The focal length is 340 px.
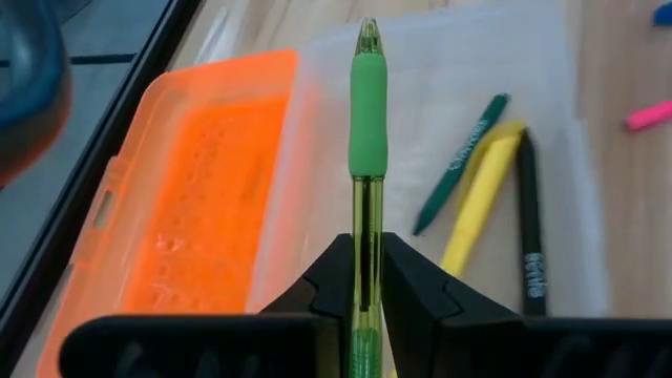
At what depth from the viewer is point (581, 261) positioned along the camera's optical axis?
0.14 m

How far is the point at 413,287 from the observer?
7.2 cm

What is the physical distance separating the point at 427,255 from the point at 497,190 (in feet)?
0.15

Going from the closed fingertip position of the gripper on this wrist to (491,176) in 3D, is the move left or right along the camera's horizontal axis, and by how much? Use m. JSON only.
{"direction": "right", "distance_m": 0.062}

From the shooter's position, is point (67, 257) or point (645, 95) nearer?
point (645, 95)

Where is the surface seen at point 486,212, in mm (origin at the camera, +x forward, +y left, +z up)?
(157, -69, -9)

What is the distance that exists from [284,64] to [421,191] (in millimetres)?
124

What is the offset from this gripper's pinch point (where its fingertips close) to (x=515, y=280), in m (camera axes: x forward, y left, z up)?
(0.040, -0.068, -0.020)

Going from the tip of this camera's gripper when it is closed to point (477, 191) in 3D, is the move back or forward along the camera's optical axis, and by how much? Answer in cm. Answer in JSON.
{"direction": "forward", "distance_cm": 5.0}

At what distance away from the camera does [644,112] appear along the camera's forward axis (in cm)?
15.4

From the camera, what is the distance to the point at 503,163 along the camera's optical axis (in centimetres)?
16.1

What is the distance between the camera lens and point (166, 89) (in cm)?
26.2

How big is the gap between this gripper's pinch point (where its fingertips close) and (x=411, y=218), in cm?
7.3

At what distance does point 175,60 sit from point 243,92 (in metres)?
0.12

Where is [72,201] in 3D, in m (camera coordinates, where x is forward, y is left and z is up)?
(0.267, 0.211, -0.007)

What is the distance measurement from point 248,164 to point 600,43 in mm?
216

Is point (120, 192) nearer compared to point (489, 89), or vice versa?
point (489, 89)

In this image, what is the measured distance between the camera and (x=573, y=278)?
0.14 metres

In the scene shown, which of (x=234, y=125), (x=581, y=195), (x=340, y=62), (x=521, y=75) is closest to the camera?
(x=581, y=195)

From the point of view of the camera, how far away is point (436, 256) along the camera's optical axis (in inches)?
6.46

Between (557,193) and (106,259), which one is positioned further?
(106,259)

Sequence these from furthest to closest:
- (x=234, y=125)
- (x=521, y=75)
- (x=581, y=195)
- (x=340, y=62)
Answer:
(x=234, y=125) > (x=340, y=62) > (x=521, y=75) > (x=581, y=195)

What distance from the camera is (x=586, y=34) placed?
0.599 ft

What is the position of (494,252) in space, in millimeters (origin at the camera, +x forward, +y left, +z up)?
(157, -72, -28)

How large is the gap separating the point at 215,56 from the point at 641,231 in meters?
0.31

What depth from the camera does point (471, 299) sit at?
0.06m

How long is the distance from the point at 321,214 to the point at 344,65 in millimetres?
99
